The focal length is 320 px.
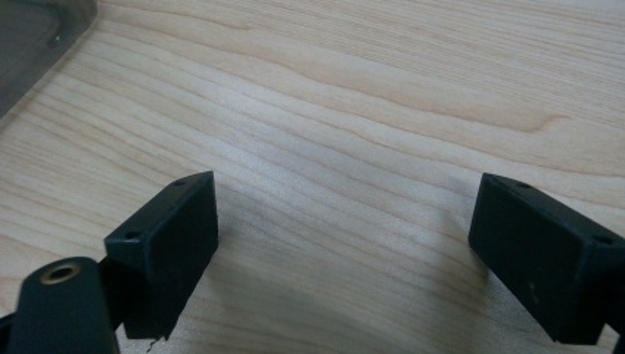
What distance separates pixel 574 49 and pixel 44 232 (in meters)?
0.218

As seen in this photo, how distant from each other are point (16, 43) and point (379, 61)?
16.2 centimetres

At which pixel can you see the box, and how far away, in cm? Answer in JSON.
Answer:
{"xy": [37, 37], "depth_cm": 14.5}

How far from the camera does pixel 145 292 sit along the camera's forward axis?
0.060 m

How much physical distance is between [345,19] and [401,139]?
0.070 meters

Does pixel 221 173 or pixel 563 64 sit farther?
pixel 563 64

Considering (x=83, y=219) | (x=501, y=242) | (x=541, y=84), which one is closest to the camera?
(x=501, y=242)

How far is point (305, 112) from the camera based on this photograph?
0.125m

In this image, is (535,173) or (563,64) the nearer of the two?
(535,173)

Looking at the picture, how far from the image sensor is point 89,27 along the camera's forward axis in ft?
0.490

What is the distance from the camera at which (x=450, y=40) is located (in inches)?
5.64

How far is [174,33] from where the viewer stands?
0.147m

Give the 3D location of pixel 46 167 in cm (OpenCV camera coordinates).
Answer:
(-9.5, -0.3, 11.4)

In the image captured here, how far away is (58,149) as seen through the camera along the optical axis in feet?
0.386

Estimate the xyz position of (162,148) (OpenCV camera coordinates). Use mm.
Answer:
(-55, -10, 118)

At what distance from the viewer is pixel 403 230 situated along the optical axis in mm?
103

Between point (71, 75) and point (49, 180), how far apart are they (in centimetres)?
5.1

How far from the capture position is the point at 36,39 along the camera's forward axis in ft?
0.476
